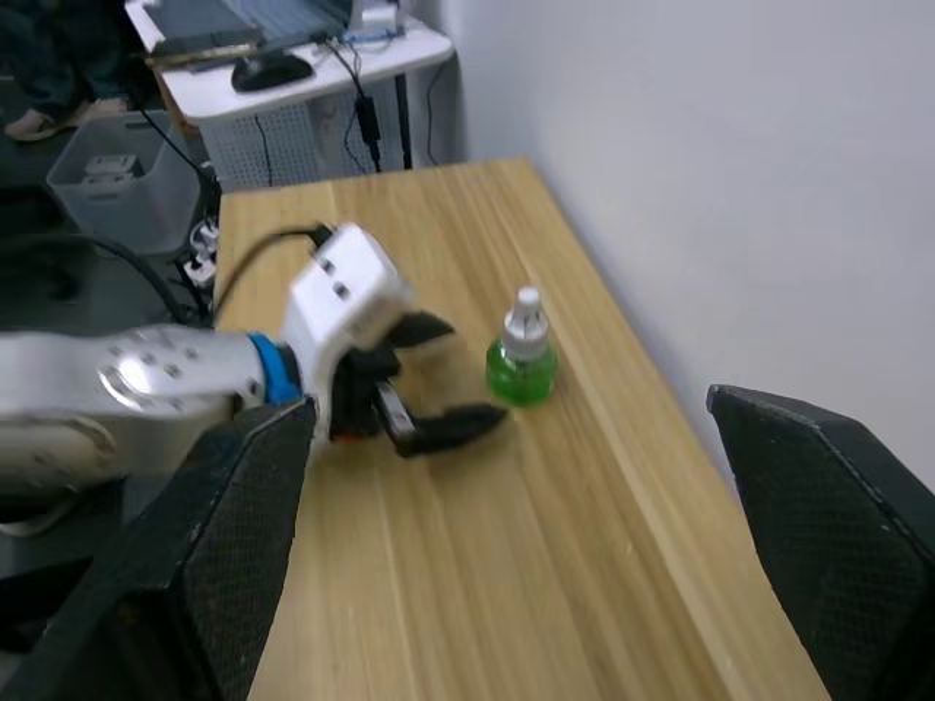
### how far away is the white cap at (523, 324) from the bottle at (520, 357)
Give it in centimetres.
approximately 2.3 cm

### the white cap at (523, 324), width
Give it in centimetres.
approximately 2.7 cm

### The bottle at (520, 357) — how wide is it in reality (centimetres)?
approximately 3.7 cm

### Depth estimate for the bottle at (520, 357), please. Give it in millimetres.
approximately 350 mm

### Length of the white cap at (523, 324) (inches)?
approximately 1.8 in

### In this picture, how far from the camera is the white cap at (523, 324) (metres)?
approximately 0.338 m

